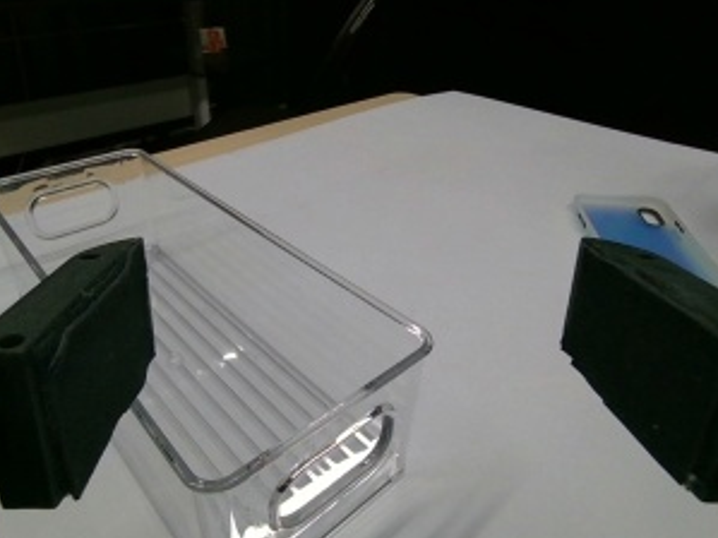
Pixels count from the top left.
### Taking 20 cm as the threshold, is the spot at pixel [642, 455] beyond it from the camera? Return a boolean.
True

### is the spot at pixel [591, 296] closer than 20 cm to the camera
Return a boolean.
True

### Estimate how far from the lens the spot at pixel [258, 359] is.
28.1 cm.

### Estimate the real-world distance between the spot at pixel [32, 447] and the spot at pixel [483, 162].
52.3 cm.

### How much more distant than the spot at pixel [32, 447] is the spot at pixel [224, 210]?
21.0 cm.

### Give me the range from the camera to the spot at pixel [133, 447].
19.4 cm.

